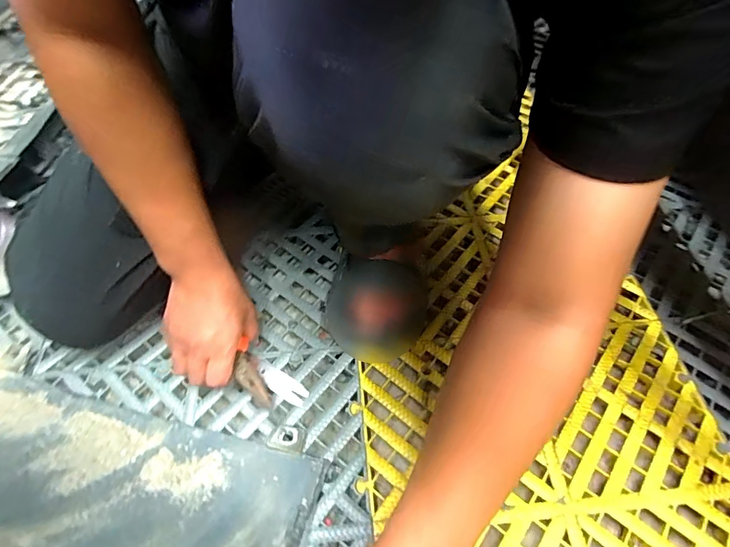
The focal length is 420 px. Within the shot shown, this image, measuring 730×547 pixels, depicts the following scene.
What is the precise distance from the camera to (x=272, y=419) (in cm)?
47.9

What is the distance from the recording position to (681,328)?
0.555 m

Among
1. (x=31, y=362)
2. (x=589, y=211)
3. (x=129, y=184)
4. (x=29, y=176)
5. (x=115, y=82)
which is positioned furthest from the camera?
(x=29, y=176)

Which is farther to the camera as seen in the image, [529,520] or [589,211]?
[529,520]

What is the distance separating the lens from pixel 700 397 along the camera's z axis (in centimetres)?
49.4

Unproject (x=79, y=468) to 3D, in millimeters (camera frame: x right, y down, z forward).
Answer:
(-287, 196, 420)

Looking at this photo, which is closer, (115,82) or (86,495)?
(115,82)

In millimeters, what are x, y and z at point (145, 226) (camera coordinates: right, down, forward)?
(-206, -45, 394)

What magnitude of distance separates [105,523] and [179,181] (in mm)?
307

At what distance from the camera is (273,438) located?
1.494ft

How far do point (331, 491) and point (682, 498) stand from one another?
368 mm

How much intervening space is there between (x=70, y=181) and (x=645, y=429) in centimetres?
68.4

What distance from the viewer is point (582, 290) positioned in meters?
0.278

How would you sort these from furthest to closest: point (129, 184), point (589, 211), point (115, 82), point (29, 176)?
point (29, 176), point (129, 184), point (115, 82), point (589, 211)

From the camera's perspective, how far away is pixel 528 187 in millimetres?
294

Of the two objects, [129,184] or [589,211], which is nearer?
[589,211]

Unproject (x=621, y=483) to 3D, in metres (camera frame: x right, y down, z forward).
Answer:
(0.272, 0.222, 0.443)

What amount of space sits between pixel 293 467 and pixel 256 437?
6.1 centimetres

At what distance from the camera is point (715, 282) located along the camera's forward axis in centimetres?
60.6

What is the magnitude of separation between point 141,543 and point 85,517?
0.194 ft

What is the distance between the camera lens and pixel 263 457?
0.452 metres

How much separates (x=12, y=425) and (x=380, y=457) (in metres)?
0.400

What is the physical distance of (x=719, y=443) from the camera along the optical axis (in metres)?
0.467
